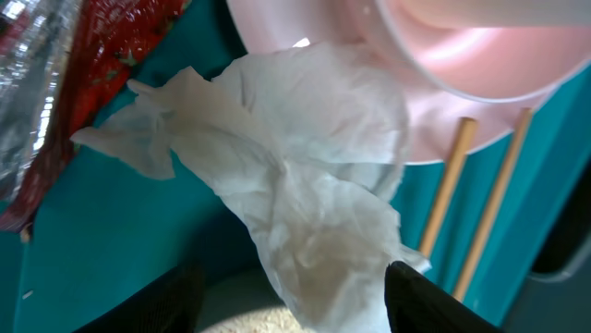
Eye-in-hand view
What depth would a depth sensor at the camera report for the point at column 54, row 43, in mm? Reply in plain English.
Along the camera's viewing axis, the point at column 54, row 43 is 84 mm out.
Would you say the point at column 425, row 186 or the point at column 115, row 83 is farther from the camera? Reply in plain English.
Measured from the camera, the farther of the point at column 425, row 186 and the point at column 115, row 83 is the point at column 425, row 186.
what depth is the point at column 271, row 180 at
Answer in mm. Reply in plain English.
The point at column 271, row 180 sits 118 mm from the camera.
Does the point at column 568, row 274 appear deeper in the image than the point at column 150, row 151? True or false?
true
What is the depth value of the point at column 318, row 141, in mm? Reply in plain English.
The z-distance from the camera to the point at column 318, row 141 is 130 mm.
